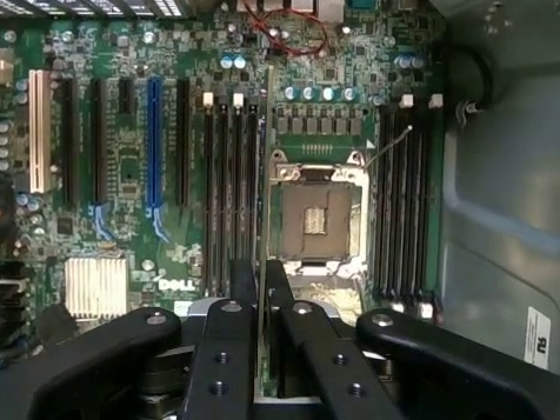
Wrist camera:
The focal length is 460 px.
Q1. Teleop here, how wide is the silver heatsink so I can set the jaws?
A1. 4.5 cm

Q2. How far off is the processor socket from whoever took this picture?
A2. 33.5 cm

